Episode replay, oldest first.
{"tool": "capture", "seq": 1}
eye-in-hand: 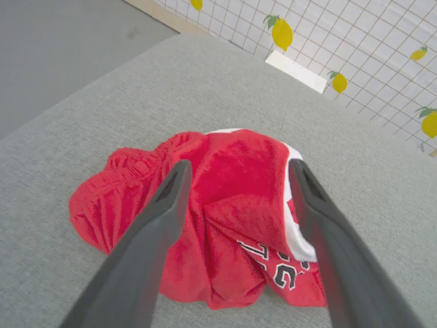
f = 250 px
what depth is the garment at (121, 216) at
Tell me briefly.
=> Somewhere near 183mm.
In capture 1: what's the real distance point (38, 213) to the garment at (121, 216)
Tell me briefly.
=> Roughly 84mm.
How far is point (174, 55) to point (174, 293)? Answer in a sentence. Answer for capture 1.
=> I get 334mm.
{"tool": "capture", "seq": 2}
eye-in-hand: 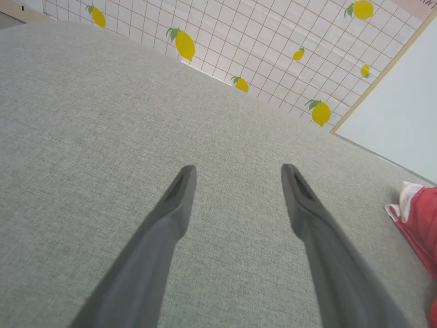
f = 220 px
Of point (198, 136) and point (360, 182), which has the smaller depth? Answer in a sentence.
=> That's point (198, 136).
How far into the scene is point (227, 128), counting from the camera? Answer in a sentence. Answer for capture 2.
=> The depth is 273mm.
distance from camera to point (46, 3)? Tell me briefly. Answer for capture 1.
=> Approximately 938mm.
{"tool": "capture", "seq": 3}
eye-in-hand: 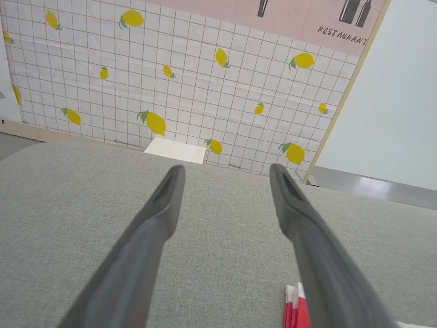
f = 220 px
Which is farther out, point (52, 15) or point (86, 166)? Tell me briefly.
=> Point (52, 15), I'd say.
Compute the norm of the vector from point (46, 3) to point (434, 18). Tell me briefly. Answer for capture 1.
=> Roughly 1306mm.
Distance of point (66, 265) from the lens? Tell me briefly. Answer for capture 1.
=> Roughly 194mm.
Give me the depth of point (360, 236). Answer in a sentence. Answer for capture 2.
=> It's about 225mm away.
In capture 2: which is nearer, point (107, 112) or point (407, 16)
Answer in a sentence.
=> Point (107, 112) is closer.
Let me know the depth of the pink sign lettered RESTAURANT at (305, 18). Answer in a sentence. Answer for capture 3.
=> Its depth is about 695mm.
